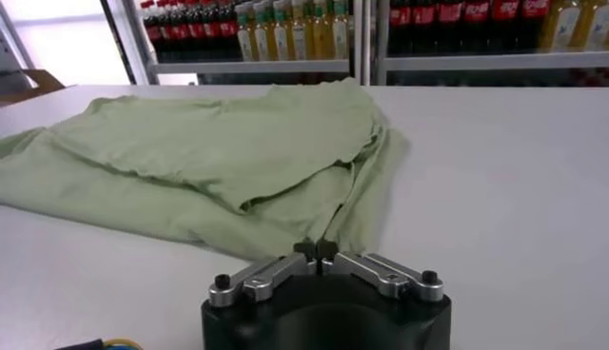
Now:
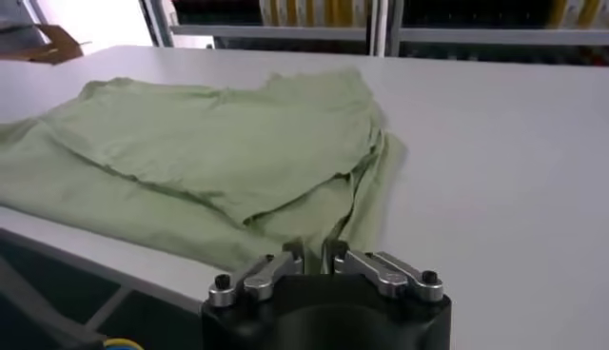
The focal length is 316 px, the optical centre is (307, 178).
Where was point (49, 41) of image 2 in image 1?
[36, 85]
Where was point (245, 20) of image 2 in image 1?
[226, 56]
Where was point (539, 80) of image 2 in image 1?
[546, 104]
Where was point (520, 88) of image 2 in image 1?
[525, 114]
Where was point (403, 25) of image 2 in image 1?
[388, 55]
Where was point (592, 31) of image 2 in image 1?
[586, 53]
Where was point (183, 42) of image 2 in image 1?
[164, 79]
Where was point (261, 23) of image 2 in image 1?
[242, 58]
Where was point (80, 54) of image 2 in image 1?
hidden
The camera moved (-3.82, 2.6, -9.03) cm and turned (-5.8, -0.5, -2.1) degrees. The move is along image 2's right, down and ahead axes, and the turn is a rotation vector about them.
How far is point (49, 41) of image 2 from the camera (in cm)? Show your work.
In image 1: (36, 85)
Lens distortion: small
With the camera's turn undone = (36, 85) rotated by (5.8, 0.5, 2.1) degrees = (35, 40)
Parallax in x = 35 - 49 = -14 px
Pixels from centre = 35 - 307 = -272 px
Depth = (focal length * move right - pixels from centre * move ahead) / parallax = (316 * (-3.82) - (-272) * (-9.03)) / (-14) = (-1207.12 - 2456.16) / (-14) = -3663.28 / (-14) = 261.7 cm
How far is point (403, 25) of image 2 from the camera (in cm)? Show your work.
In image 1: (388, 55)
Lens distortion: small
With the camera's turn undone = (388, 55) rotated by (5.8, 0.5, 2.1) degrees = (400, 19)
Parallax in y = 19 - 25 = -6 px, too small to triangulate
Depth ≈ 107.2 cm
